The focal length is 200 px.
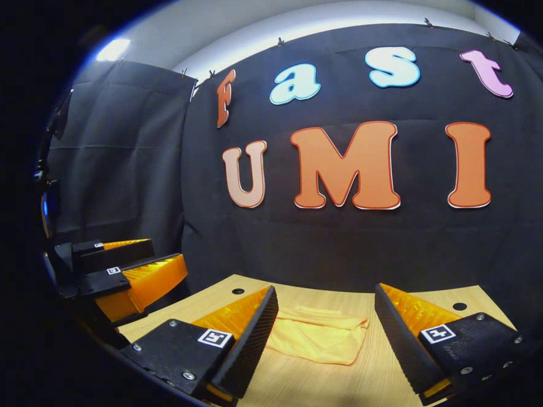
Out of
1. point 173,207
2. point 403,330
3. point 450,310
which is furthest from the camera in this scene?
point 173,207

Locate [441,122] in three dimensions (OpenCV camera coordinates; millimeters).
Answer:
(523, -309, 405)

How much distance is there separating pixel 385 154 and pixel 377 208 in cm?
20.5

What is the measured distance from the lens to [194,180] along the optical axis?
0.960 m

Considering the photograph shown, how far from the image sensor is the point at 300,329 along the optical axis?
1.509 feet

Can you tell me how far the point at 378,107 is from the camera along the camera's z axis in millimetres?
520

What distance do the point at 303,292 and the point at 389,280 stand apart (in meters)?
0.344

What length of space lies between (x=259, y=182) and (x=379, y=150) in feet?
1.603

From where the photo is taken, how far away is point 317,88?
631 mm

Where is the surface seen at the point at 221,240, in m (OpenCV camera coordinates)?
(-0.261, 0.209, 0.978)

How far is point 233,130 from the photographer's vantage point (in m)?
0.873

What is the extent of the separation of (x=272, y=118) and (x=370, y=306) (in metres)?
0.900

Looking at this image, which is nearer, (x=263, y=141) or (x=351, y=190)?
(x=351, y=190)

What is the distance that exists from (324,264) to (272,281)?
286mm

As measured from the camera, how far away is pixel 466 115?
0.336 metres

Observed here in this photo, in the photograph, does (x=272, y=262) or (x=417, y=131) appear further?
(x=272, y=262)

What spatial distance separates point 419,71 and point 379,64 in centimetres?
15.5

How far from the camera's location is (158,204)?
877 millimetres

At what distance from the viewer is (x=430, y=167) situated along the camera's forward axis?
456 mm

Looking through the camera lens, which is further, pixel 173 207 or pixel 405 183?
pixel 173 207

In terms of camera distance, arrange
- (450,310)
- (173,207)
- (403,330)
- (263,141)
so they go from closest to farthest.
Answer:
1. (403,330)
2. (450,310)
3. (263,141)
4. (173,207)

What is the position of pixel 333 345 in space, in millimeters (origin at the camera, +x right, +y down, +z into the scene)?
(127, 414, 358)

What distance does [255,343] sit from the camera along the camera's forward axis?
0.288 feet
